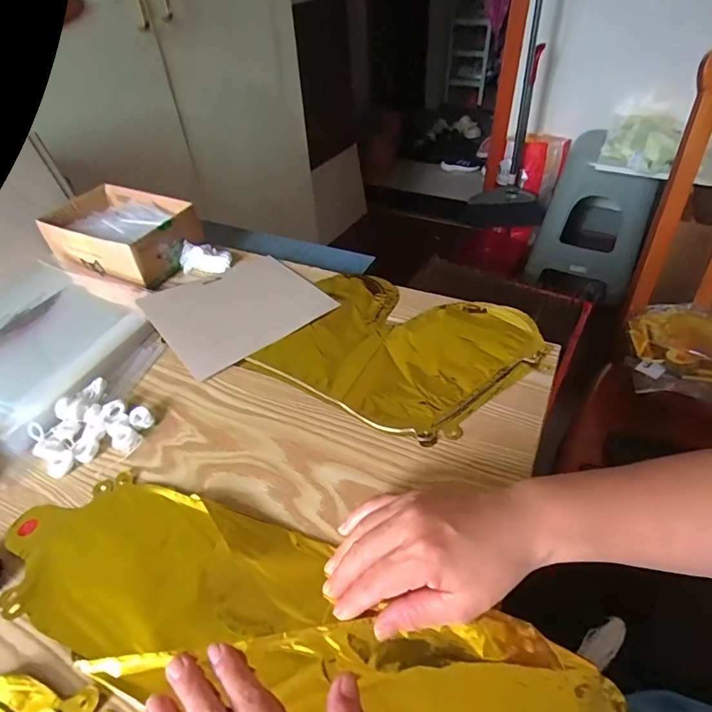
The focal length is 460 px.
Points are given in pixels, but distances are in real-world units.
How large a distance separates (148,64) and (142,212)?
42.1 cm

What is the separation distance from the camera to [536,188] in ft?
6.56

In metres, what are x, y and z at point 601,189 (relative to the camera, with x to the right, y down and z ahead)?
(0.902, -0.610, 1.676)

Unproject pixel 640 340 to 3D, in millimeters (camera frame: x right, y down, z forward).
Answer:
(536, -30, 859)

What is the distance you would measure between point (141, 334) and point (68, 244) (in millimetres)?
211

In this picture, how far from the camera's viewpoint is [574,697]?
10.55 inches

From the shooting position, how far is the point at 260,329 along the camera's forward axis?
54.3 cm

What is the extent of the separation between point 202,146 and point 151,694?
139.5 centimetres

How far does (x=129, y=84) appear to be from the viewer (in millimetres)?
911

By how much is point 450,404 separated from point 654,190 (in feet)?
5.08

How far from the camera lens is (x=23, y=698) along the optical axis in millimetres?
287

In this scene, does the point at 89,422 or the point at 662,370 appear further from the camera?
the point at 662,370

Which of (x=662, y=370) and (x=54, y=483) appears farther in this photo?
(x=662, y=370)

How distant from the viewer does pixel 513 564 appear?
27.3cm

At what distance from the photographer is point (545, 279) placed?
6.134ft

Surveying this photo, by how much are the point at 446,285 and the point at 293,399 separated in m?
0.67

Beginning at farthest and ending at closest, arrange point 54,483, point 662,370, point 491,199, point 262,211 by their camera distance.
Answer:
point 491,199, point 262,211, point 662,370, point 54,483

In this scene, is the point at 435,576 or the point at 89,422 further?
the point at 89,422

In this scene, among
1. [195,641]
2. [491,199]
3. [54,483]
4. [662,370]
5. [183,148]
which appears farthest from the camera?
[491,199]

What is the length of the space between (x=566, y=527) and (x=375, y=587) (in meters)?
0.12

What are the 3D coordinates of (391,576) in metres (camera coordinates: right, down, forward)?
(0.021, 0.133, 0.275)

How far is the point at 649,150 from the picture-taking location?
1.50 meters

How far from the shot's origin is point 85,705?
0.927ft
